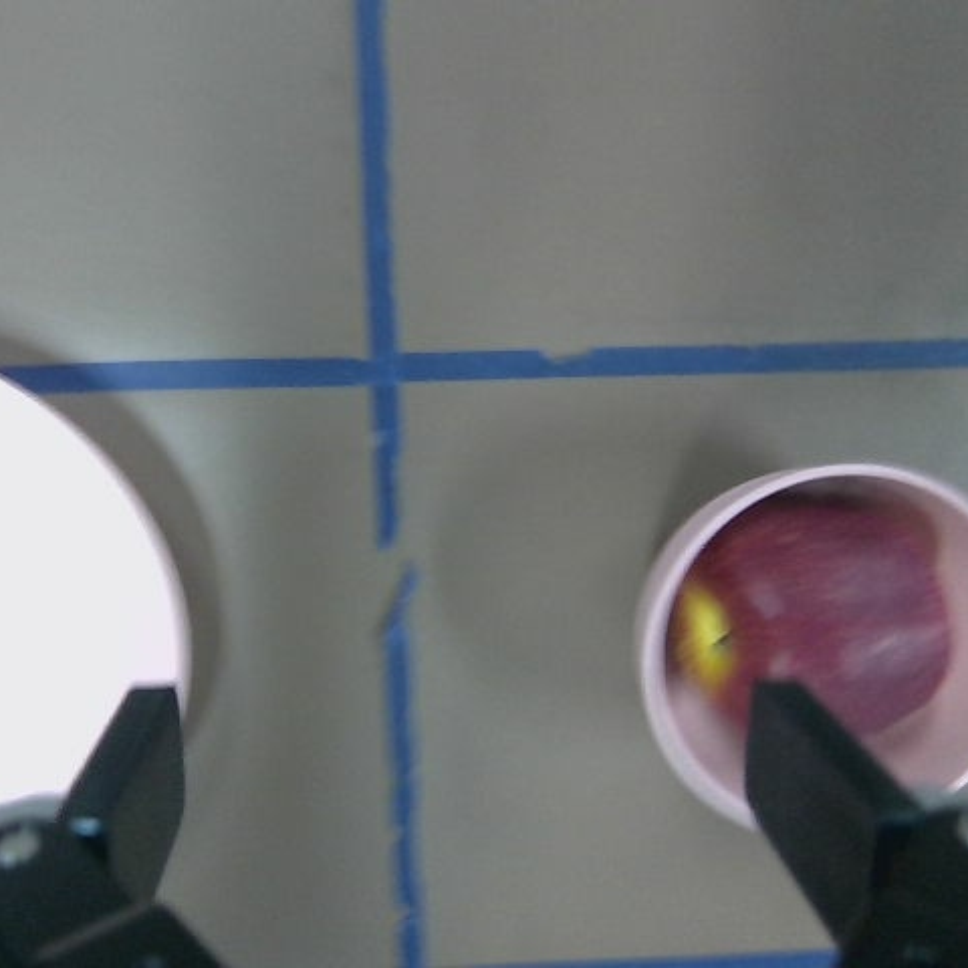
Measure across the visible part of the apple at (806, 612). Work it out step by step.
True span ≈ 8.5 cm
Endpoints: (675, 605), (949, 621)
Span in the image = √((949 − 675)² + (621 − 605)²) = 274 px
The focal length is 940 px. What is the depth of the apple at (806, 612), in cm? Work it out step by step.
Depth = focal length × true span ÷ span in the image = 940 × 8.5 ÷ 274 = 29.2 cm
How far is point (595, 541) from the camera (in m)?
0.336
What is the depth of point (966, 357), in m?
0.328
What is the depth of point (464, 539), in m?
0.334
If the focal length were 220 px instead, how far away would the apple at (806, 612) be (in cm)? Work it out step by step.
Depth = focal length × true span ÷ span in the image = 220 × 8.5 ÷ 274 = 6.8 cm
